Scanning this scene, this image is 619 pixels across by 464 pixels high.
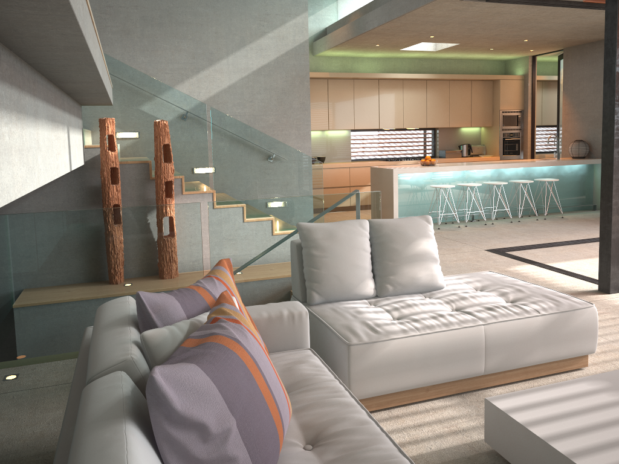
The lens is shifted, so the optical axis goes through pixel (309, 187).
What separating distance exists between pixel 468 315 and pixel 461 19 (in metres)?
5.37

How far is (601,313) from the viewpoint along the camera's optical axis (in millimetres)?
4101

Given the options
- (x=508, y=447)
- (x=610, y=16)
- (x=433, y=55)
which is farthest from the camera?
(x=433, y=55)

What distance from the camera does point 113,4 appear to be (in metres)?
6.58

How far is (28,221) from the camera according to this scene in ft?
11.0

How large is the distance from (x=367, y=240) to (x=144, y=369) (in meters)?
1.97

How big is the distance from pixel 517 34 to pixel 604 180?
468cm

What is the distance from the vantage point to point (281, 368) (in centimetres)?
234

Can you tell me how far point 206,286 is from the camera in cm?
222

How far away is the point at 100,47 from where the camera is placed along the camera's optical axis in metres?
3.02

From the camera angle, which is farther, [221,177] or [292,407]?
[221,177]

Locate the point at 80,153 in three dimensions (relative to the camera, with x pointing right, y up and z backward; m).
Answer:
(-2.09, 0.30, -4.87)

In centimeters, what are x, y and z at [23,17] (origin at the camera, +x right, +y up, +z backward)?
(-82, 49, -154)

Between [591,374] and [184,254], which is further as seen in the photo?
[184,254]

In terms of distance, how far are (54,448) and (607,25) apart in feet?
16.1

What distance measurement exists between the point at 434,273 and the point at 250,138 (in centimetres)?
307

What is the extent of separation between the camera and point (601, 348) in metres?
3.46

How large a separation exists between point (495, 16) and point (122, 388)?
7.00 meters

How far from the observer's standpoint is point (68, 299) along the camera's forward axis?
347 cm

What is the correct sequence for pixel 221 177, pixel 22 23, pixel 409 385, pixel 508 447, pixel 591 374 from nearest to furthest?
pixel 22 23, pixel 508 447, pixel 409 385, pixel 591 374, pixel 221 177

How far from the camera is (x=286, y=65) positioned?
24.1 ft

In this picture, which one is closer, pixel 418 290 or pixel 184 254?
pixel 418 290

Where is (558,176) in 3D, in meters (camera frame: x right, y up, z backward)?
(4.30, 0.19, -9.22)
